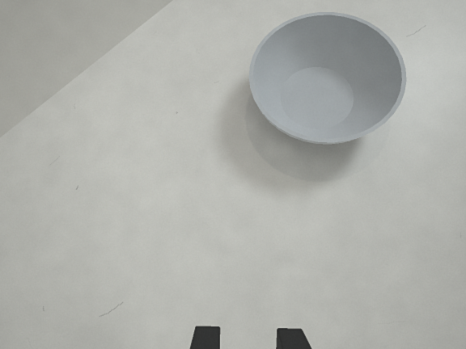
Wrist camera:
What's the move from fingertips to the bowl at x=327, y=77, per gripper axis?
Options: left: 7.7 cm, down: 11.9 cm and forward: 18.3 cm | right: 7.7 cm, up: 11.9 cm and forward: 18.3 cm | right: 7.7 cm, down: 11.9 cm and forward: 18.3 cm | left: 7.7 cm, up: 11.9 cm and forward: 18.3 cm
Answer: right: 7.7 cm, up: 11.9 cm and forward: 18.3 cm
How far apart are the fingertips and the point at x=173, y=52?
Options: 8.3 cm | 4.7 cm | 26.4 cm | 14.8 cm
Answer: 26.4 cm
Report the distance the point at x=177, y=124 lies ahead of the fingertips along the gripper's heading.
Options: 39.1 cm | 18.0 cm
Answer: 18.0 cm
